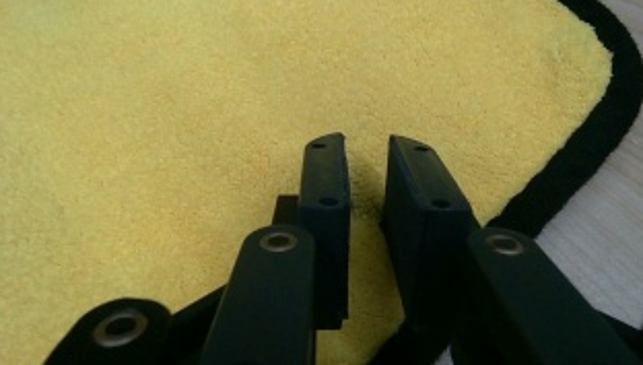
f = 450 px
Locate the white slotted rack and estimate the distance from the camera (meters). white slotted rack not found
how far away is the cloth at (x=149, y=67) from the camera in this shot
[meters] 0.119
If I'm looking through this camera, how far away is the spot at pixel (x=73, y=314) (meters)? 0.088
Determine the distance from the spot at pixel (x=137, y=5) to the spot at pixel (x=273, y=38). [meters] 0.043
